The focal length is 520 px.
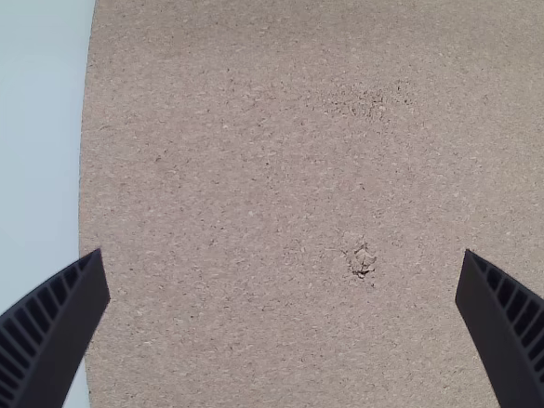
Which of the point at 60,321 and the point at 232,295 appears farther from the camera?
the point at 232,295

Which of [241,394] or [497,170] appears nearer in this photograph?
[241,394]

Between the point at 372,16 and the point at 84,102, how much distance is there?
0.143 meters

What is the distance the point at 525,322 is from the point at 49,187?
195 millimetres

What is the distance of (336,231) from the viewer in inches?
8.44

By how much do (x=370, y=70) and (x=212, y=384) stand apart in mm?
156

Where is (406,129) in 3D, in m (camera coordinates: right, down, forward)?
(0.061, -0.034, 0.224)

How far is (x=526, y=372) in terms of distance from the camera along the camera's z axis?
85mm

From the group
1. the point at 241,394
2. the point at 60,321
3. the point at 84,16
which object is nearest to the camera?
the point at 60,321

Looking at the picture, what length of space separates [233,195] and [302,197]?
1.13 inches

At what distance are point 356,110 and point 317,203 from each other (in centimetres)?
4.6

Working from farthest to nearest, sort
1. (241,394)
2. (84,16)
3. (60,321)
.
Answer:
(84,16) > (241,394) > (60,321)

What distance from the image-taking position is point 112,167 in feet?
0.698

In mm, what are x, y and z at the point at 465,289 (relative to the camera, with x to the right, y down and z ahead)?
(51, 22, 125)

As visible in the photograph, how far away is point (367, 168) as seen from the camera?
220mm

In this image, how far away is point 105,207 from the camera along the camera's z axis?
210 millimetres

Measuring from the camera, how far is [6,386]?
7.7 cm

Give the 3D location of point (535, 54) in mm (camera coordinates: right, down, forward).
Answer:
(145, -84, 238)

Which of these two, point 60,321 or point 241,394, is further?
point 241,394

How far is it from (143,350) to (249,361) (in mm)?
45

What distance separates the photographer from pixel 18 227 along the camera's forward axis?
0.206 meters

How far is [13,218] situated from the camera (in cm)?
20.7

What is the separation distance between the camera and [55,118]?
0.706 feet
